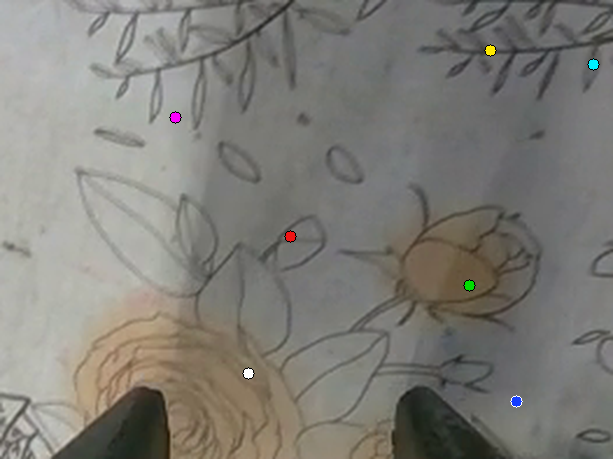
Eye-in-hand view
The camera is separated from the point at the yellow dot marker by 13.0 cm.
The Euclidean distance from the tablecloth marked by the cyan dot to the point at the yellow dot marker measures 1.3 cm.
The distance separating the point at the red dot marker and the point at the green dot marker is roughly 2.7 cm.
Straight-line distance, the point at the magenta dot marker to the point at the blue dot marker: 6.4 cm.
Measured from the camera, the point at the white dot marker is 15.9 cm away.
